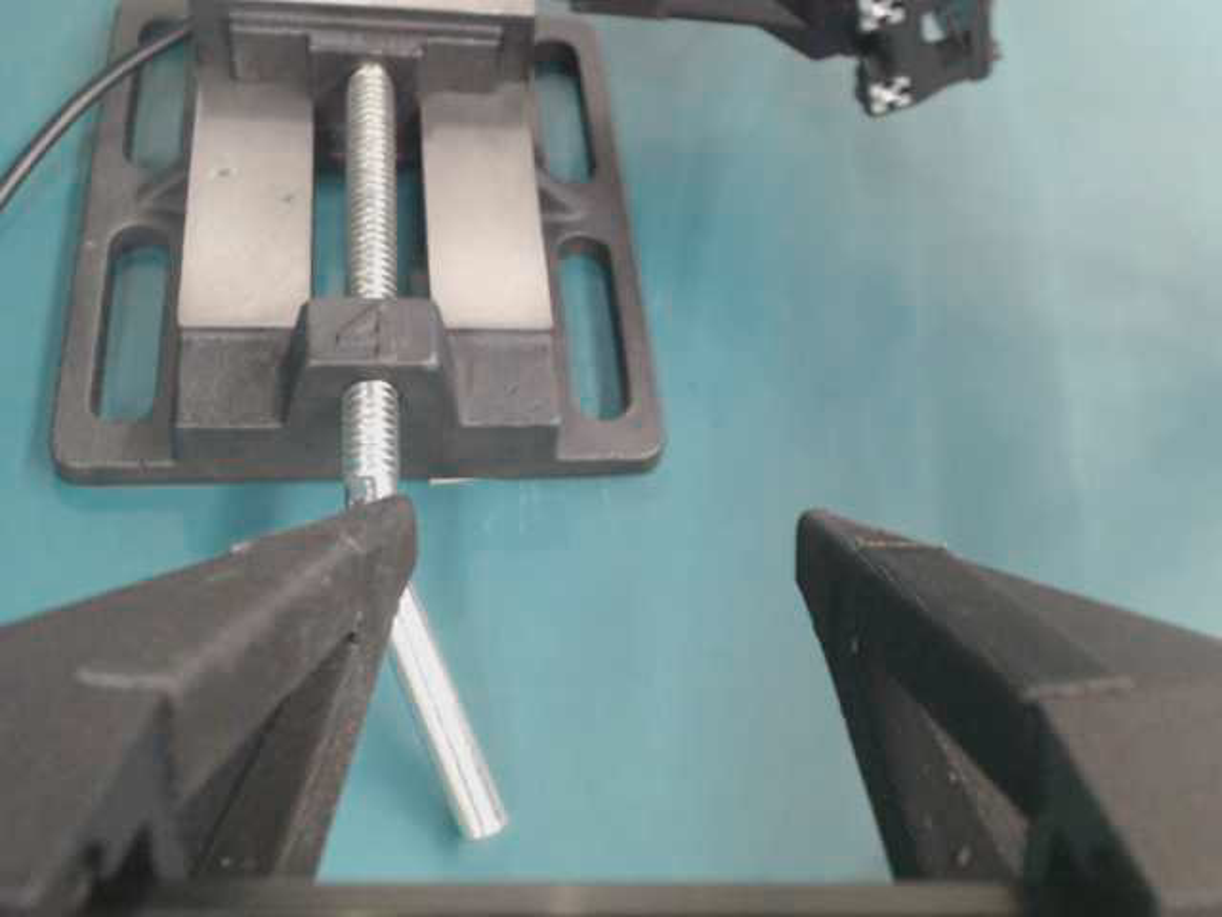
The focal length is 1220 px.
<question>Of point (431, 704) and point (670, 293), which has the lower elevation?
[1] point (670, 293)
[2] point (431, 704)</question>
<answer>[1]</answer>
